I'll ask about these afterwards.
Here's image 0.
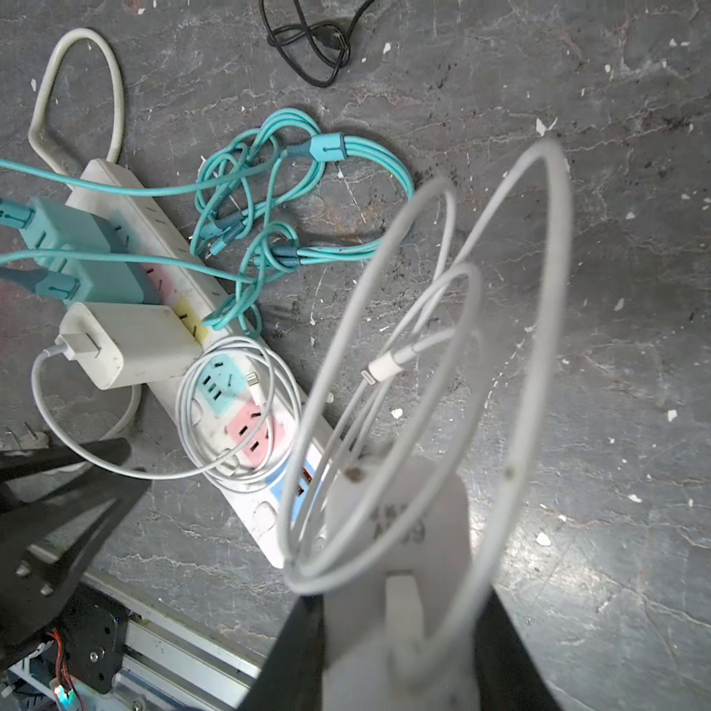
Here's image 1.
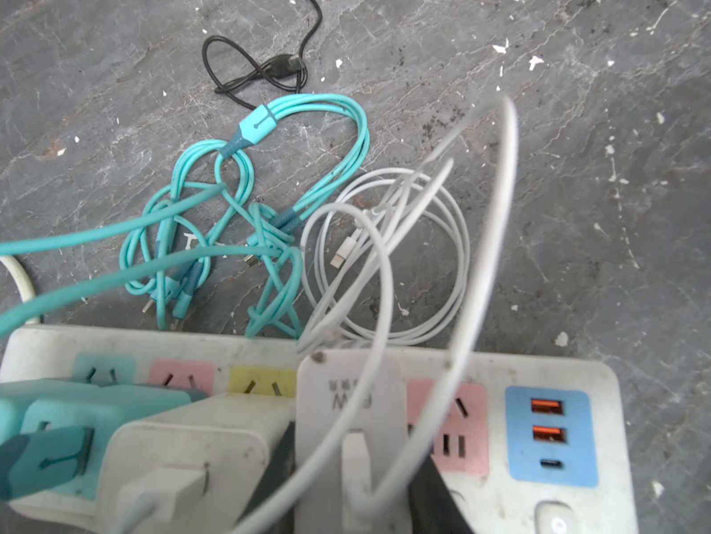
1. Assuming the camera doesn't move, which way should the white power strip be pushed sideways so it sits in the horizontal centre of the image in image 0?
Right
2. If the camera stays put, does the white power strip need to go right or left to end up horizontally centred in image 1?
Left
